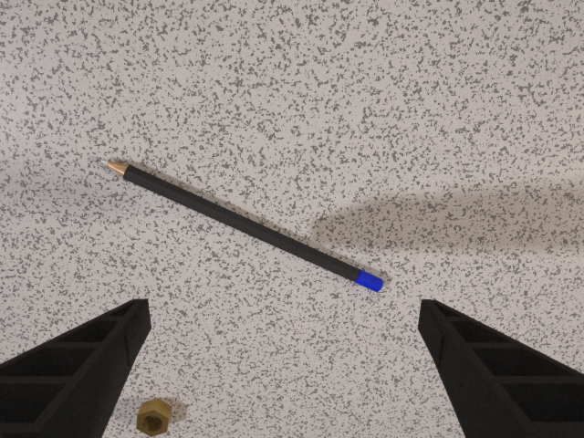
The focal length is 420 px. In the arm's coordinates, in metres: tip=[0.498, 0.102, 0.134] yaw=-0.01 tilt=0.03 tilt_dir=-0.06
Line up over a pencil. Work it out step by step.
Pencil: at (245, 224)
Going straight down, the gripper lands at: (282, 245)
Error right in the picture ≈ -0.016 m
Error up in the picture ≈ 0.010 m
Picture right, in the arm's axes = (cos(yaw), sin(yaw)) = (cos(-0.01), sin(-0.01)) = (1.000, -0.010)
Picture up, in the arm's axes = (-sin(yaw), cos(yaw)) = (0.010, 1.000)
Move = error right × picture right + error up × picture up = -0.016 × (1.000, -0.010) + 0.010 × (0.010, 1.000) = (-0.016, 0.010) m
Goal = tip + move = (0.498, 0.102) + (-0.016, 0.010) = (0.482, 0.112) m
Distance to move = √((-0.016)² + 0.010²) = 0.019 m
Lined up before moving (within 0.02 m)? 0.019 < 0.02, so yes
